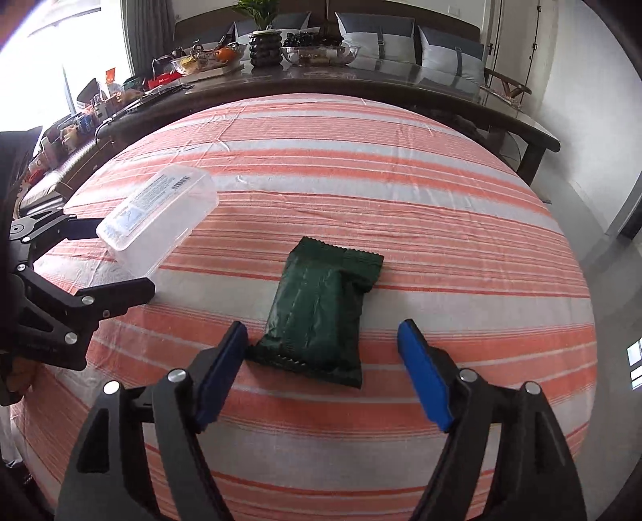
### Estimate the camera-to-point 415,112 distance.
Around 41.4 cm

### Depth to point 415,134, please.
Around 28.3 cm

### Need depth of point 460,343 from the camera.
Around 11.6 cm

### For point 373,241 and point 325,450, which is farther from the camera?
Point 373,241

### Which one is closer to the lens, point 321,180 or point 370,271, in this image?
Point 370,271

